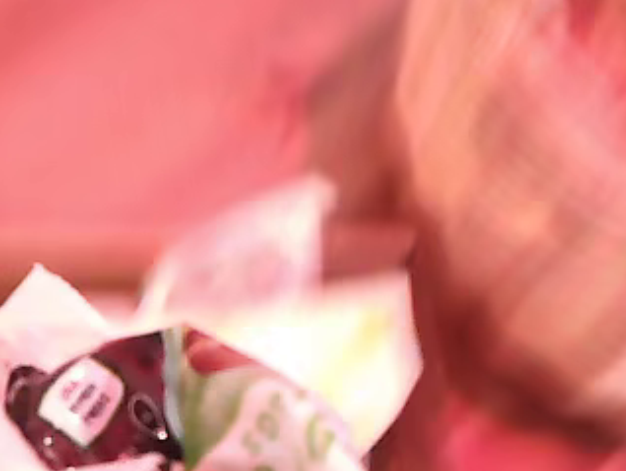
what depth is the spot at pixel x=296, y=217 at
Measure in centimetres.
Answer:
about 26.2 centimetres
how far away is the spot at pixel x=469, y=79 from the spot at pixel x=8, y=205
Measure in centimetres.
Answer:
about 18.7 centimetres
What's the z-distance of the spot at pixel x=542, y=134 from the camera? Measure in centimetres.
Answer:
about 27.6 centimetres
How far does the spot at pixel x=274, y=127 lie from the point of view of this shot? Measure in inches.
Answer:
about 15.6 inches
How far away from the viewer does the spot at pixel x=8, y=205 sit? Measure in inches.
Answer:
about 14.1 inches
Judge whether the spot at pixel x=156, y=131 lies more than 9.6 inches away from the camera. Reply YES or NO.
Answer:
YES
